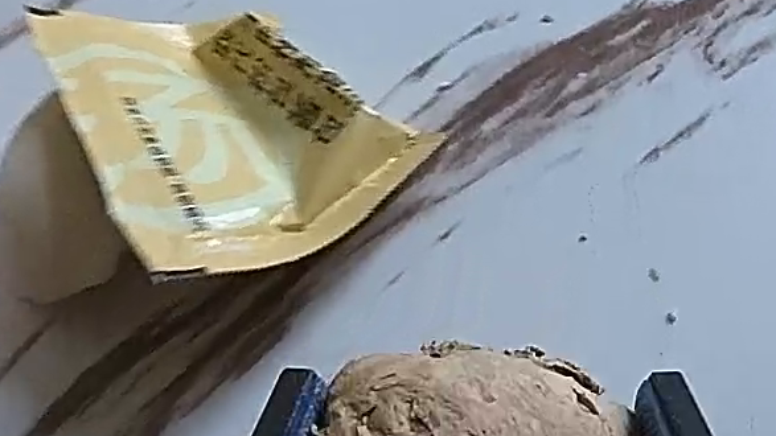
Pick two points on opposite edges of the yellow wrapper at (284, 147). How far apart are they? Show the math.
Real size ≈ 8.7 cm
Edge pixels: (75, 142), (436, 151)
Apparent size = √((436 − 75)² + (151 − 142)²) = 361 px
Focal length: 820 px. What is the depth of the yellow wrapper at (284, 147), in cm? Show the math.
Distance = focal length × real size ÷ apparent size = 820 × 8.7 ÷ 361 = 19.8 cm
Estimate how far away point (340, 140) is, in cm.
19.0
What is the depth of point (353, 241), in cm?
19.3
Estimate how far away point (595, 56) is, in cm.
22.0
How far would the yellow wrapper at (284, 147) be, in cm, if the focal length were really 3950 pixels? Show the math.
Distance = focal length × real size ÷ apparent size = 3950 × 8.7 ÷ 361 = 95.2 cm
